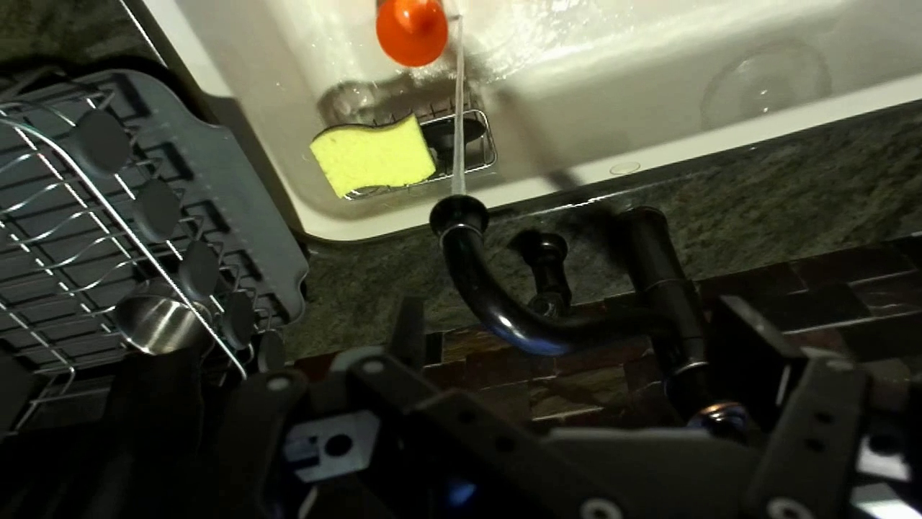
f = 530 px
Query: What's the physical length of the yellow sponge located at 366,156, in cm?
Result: Approx. 11.6 cm
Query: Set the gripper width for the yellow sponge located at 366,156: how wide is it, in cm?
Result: Approx. 6.5 cm
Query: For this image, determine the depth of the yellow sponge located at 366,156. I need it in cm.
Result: Approx. 55.6 cm
